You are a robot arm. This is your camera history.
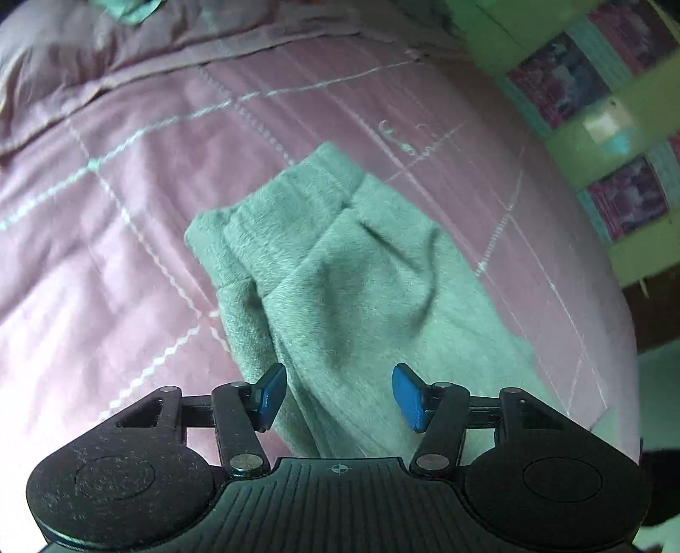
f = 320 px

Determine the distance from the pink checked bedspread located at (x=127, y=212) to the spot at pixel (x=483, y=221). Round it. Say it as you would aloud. Forty centimetres.
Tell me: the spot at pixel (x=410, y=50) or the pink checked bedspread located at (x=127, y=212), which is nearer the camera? The pink checked bedspread located at (x=127, y=212).
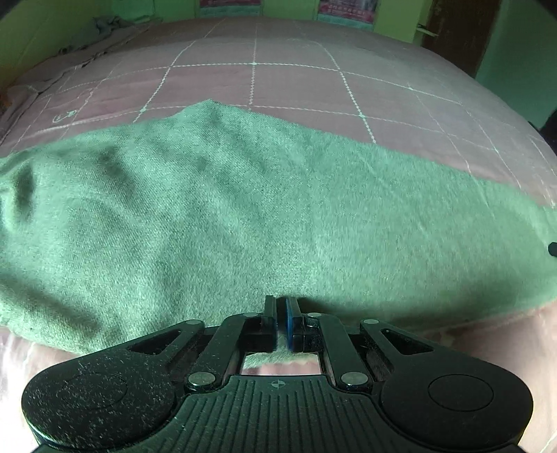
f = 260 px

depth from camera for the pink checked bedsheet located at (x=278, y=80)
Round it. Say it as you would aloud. Thirty-five centimetres.
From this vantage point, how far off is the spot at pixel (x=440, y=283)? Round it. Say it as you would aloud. Seventeen centimetres.
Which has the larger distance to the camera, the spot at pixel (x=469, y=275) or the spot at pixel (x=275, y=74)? The spot at pixel (x=275, y=74).
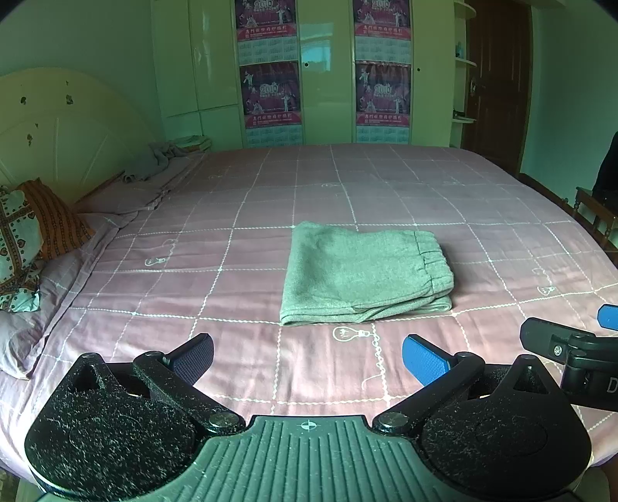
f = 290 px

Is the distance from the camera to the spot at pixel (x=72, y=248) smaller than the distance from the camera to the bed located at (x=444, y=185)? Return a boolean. True
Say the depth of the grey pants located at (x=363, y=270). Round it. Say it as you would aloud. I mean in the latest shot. Fifty-two centimetres.
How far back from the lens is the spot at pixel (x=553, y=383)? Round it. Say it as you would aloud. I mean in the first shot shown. Thirty-six centimetres.
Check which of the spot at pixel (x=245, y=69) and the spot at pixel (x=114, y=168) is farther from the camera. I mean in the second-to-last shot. The spot at pixel (x=245, y=69).
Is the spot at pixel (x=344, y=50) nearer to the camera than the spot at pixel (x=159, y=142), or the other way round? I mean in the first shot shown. The spot at pixel (x=159, y=142).
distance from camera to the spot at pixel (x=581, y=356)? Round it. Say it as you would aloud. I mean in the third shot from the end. Forty-five centimetres.
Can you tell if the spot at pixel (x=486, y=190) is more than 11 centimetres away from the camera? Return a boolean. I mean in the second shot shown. True
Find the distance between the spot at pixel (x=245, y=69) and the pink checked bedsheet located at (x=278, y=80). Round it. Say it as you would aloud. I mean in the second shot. Seven centimetres.
